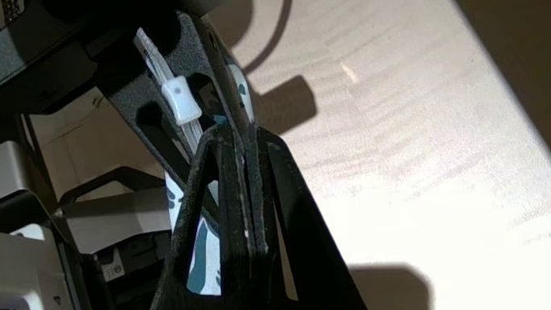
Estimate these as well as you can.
- what depth is the point at [447, 163] at
Tell me briefly.
- 31.6 centimeters or so.
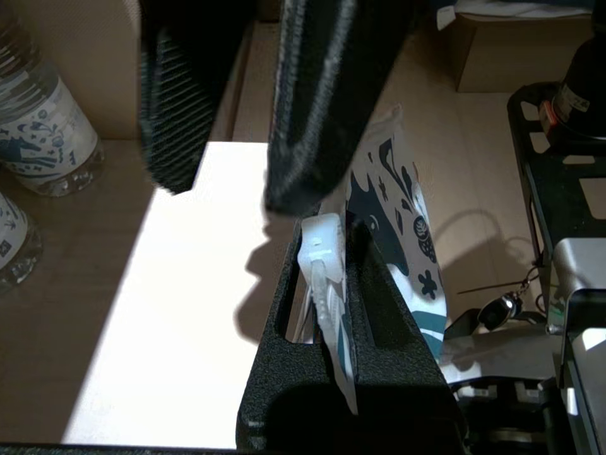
- what depth is the point at [130, 71] at
Tell me briefly.
- 25.7 centimeters or so.
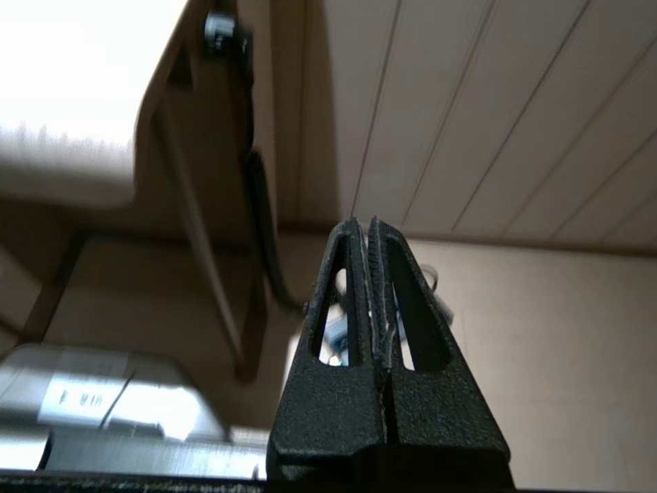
- what depth is the point at [629, 27] at
Tell me briefly.
- 58.7 centimeters or so.
